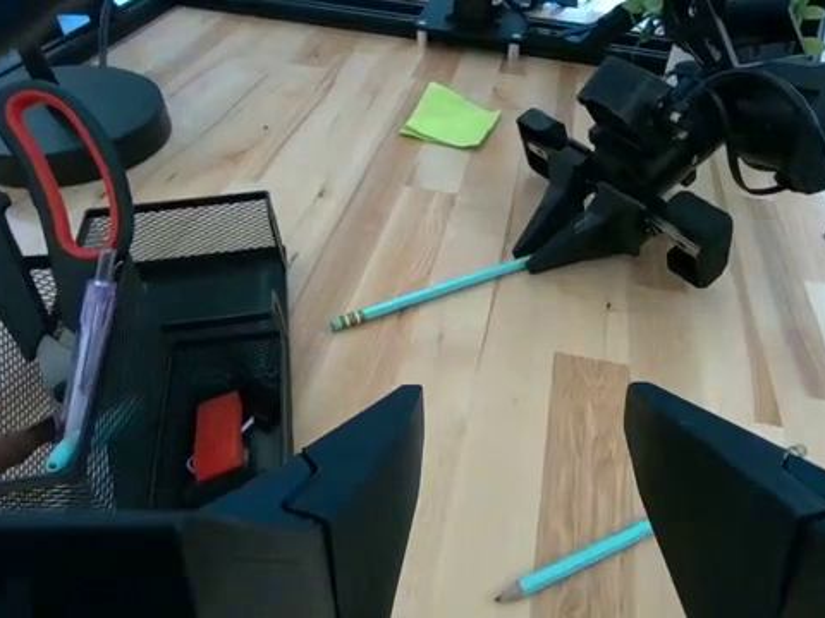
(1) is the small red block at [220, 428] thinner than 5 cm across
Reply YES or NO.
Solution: YES
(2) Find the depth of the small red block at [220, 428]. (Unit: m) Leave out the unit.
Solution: 0.266
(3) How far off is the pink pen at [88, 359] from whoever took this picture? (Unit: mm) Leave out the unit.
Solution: 194
